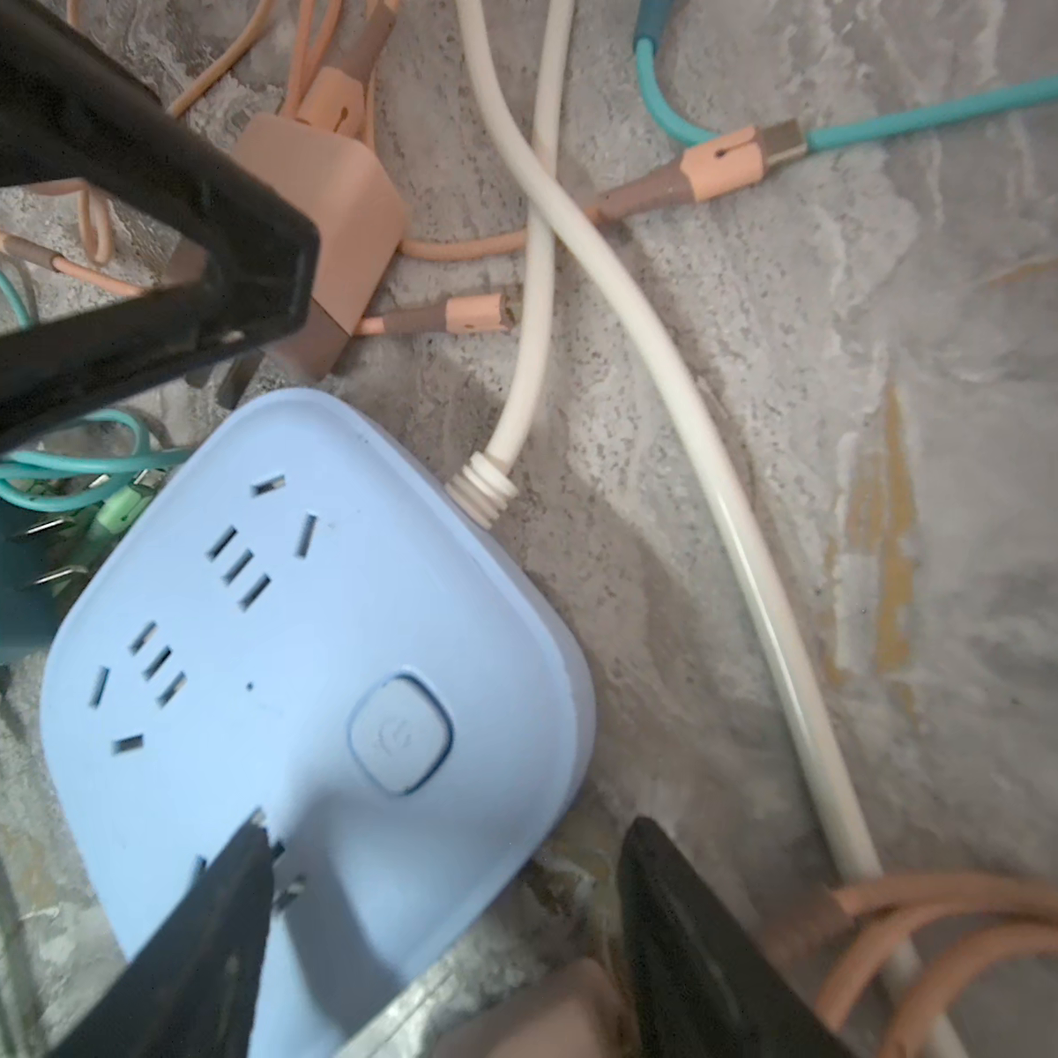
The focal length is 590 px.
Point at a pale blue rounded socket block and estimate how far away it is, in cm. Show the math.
Pixel: (315, 659)
Edges: (112, 924), (480, 530)
Size in the image = sqrt((480 - 112)^2 + (924 - 530)^2) = 539 px
Physical size: about 9.6 cm
Distance = focal length * physical size / size in the image = 590 * 9.6 / 539 = 10.5 cm
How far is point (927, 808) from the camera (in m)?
0.10
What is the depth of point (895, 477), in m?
0.10
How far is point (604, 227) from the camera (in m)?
0.13
